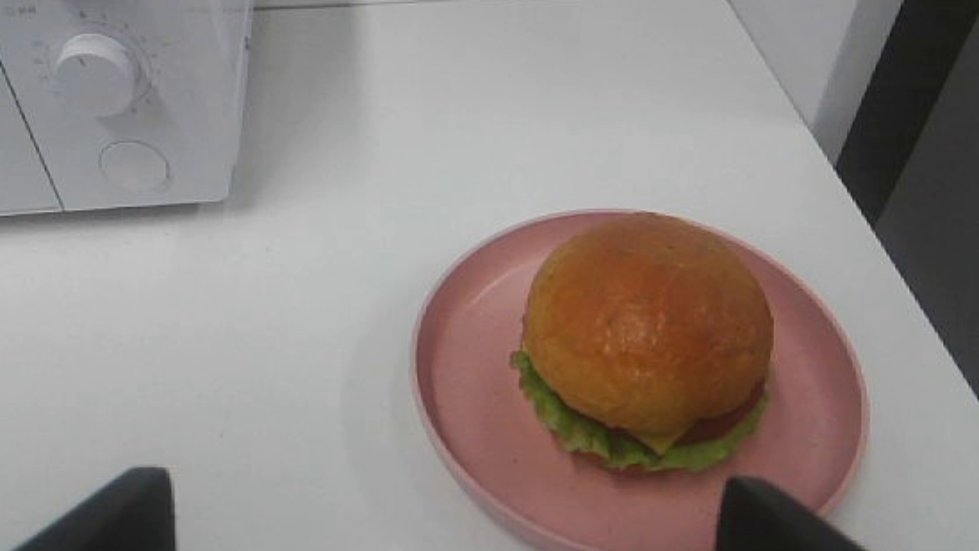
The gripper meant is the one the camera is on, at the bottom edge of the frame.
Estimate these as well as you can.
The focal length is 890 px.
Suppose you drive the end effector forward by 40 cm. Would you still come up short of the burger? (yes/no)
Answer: no
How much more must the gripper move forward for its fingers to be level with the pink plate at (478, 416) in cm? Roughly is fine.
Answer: 26 cm
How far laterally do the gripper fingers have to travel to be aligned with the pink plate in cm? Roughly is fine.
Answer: right 2 cm
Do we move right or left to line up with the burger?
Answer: right
